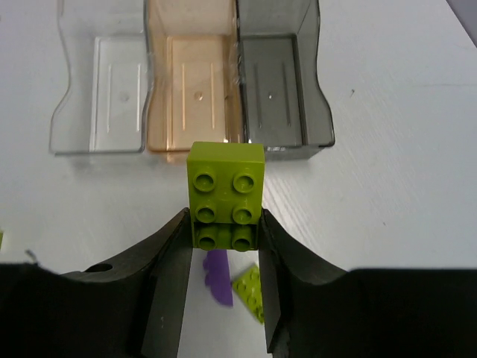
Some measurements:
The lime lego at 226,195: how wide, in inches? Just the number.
1.3
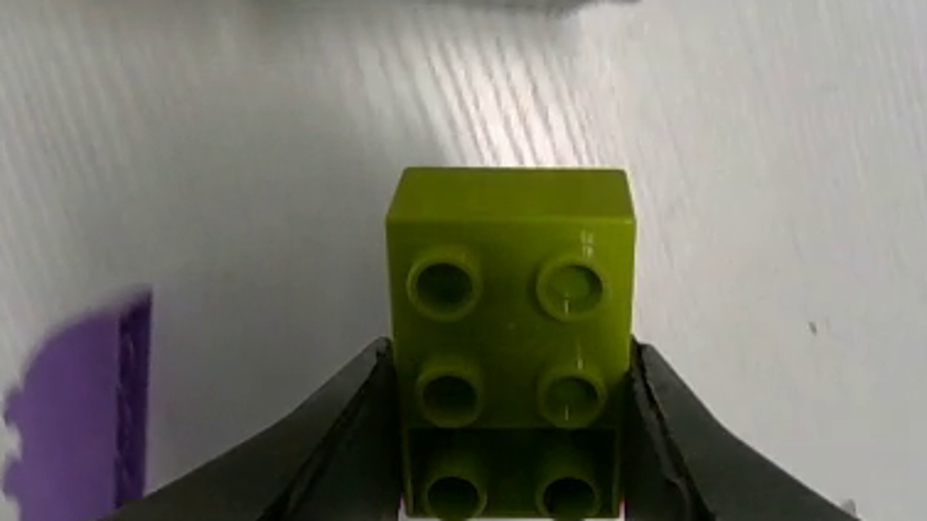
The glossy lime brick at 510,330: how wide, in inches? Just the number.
1.2
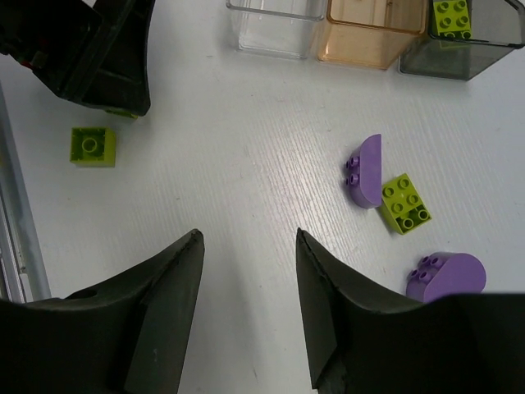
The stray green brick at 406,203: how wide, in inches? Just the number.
1.4
